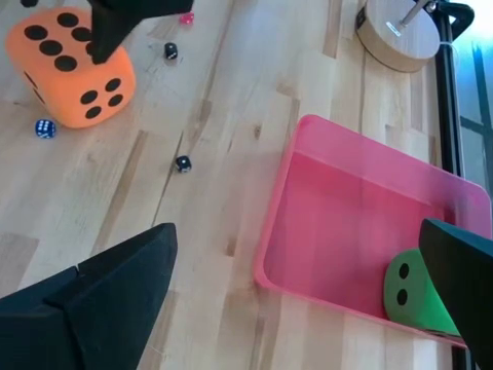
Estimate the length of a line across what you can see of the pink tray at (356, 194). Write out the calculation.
Real size ≈ 18.7 cm
Opposite edges: (354, 312), (403, 154)
Size in the image = √((403 − 354)² + (312 − 154)²) = 165 px
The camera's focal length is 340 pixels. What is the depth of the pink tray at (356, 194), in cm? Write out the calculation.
Depth = focal length × real size ÷ size in the image = 340 × 18.7 ÷ 165 = 38.5 cm
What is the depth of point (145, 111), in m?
0.376
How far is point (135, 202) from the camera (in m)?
0.338
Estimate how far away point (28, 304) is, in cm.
5.9
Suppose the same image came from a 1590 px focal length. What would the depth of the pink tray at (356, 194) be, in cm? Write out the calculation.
Depth = focal length × real size ÷ size in the image = 1590 × 18.7 ÷ 165 = 180.2 cm
